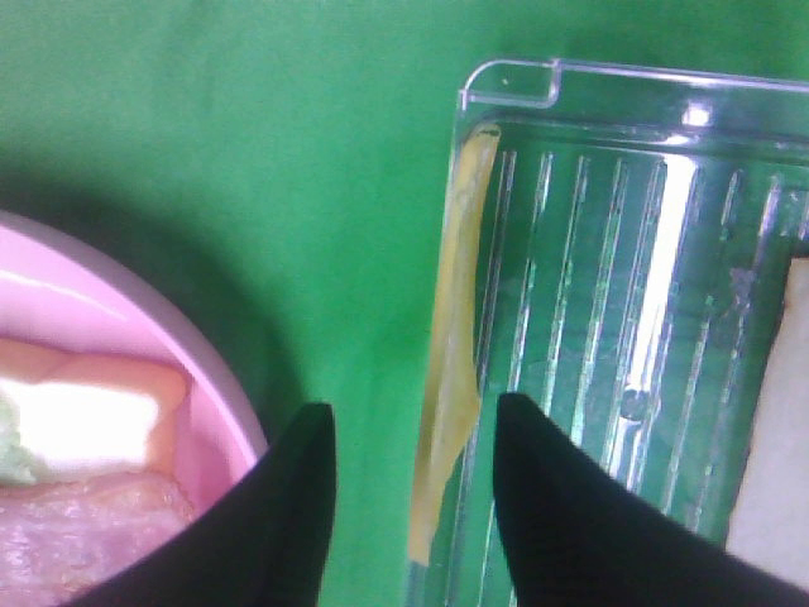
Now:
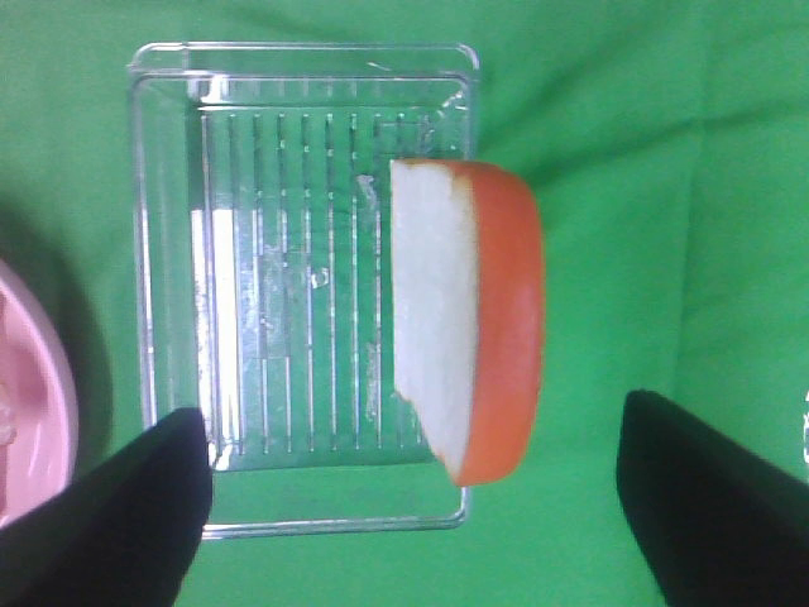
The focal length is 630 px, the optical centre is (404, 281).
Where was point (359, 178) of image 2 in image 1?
[730, 272]
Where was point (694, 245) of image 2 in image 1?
out of view
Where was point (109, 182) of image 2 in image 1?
[356, 235]
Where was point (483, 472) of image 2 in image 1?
out of view
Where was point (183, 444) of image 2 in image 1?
on the gripper
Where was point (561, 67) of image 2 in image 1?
out of view
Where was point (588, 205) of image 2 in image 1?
out of view
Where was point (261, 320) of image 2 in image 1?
hidden
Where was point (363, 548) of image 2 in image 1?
out of view
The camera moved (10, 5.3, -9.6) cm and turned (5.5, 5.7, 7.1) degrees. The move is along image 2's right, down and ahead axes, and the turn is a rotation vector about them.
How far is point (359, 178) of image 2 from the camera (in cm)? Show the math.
Same point in image 1: (730, 272)
Lens distortion: small
With the camera's turn undone = (730, 272) rotated by (-5.5, -5.7, -7.1) degrees = (655, 297)
Disparity in x = 655 - 359 = 296 px
Pixels from centre = 655 - 404 = 251 px
Depth = (focal length · move right - pixels from centre · move ahead) / disparity = (630 · 10 - 251 · (-9.6)) / 296 = (6300 - (-2409.6)) / 296 = 8709.6 / 296 = 29.4 cm
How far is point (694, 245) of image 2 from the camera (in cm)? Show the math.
Same point in image 1: out of view, so can't triangulate
Estimated depth ≈ 31.3 cm
